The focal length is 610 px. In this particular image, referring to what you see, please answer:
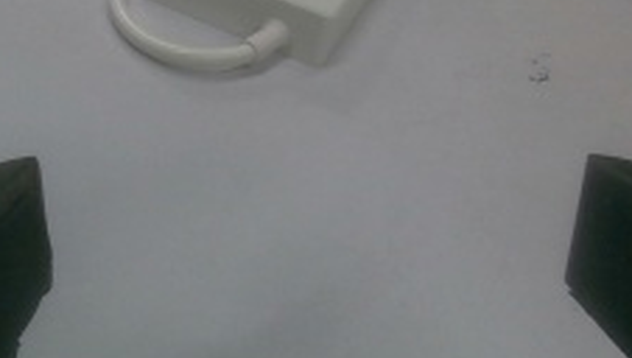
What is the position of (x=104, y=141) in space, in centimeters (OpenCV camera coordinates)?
(-6.7, -1.2, 18.6)

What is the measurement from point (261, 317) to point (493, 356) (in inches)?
2.49

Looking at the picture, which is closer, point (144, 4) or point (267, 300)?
point (267, 300)

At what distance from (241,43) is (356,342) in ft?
0.444

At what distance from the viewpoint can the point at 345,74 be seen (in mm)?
246

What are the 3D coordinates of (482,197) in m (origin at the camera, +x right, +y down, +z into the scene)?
(0.056, 0.006, 0.215)

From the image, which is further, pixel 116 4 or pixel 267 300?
pixel 116 4

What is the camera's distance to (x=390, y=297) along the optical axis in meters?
0.174

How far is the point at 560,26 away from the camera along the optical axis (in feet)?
1.066

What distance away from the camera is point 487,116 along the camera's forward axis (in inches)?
9.86

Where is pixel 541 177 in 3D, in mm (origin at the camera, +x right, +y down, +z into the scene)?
(81, -1, 231)

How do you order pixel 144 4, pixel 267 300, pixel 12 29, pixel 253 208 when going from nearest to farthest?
pixel 267 300
pixel 253 208
pixel 12 29
pixel 144 4

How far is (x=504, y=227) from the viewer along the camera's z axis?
0.206 m

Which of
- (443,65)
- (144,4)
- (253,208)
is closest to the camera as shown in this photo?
(253,208)

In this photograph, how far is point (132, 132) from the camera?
19.2 centimetres

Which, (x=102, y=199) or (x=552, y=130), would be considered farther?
(x=552, y=130)

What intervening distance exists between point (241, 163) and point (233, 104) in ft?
0.098

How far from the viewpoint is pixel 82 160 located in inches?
7.01

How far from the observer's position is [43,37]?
0.213 m

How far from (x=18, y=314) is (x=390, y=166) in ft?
0.494

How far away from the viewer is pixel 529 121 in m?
0.255

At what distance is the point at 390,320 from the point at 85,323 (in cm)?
8.0
